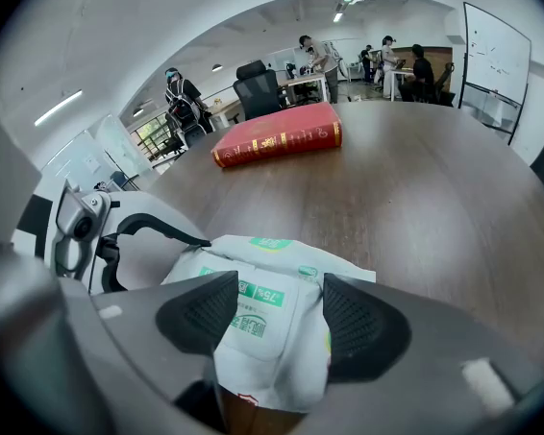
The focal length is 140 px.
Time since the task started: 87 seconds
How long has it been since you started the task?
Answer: 87 seconds
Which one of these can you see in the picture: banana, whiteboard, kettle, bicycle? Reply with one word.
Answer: Whiteboard
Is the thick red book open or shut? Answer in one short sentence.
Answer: The red book is shut.
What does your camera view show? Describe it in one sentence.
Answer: My gripper is over a white packet with green labels on a brown table, with a red book farther back and several people in a bright office-like room behind.
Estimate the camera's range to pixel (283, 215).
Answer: around 18.6 centimeters
